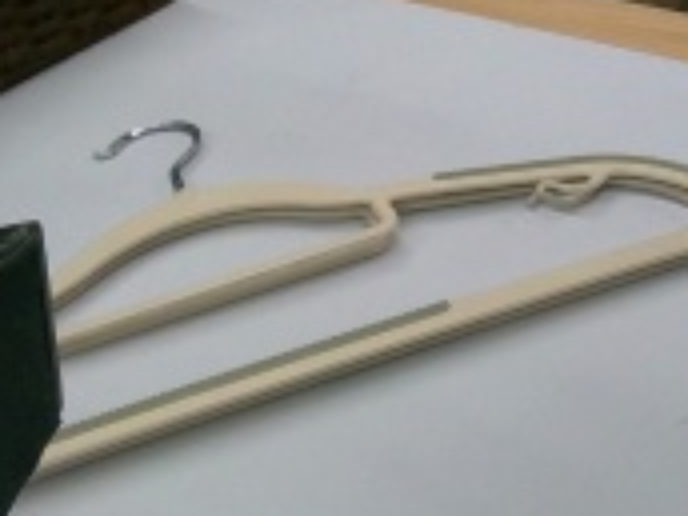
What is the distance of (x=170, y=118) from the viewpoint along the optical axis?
0.461 meters

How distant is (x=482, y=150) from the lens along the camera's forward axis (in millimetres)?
403

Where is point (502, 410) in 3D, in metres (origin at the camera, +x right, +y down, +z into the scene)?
(0.052, 0.049, 0.286)

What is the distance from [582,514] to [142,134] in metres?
0.296

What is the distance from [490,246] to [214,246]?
11.7 centimetres

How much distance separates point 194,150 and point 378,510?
227mm

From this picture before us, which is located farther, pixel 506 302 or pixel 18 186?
pixel 18 186

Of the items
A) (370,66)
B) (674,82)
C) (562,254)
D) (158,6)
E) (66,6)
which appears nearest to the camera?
(562,254)

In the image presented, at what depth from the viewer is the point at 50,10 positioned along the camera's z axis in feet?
1.669

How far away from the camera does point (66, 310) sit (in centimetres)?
35.3

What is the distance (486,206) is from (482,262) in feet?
0.119

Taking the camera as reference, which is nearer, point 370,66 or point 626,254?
point 626,254

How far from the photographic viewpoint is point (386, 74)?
1.535ft

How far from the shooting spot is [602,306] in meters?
0.316

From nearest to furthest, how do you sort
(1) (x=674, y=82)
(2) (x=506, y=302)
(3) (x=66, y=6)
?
(2) (x=506, y=302), (1) (x=674, y=82), (3) (x=66, y=6)

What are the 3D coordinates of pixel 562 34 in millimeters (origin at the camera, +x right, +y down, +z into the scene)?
(134, -138, 521)

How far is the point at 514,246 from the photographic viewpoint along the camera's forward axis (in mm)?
348

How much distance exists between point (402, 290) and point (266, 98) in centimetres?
17.5

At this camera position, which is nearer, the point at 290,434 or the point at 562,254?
the point at 290,434

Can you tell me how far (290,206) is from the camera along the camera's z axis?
1.246 feet

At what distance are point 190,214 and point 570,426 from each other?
0.190 m

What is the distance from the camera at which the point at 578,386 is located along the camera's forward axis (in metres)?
0.290

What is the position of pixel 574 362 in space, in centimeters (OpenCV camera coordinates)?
(7.9, 3.5, 29.8)
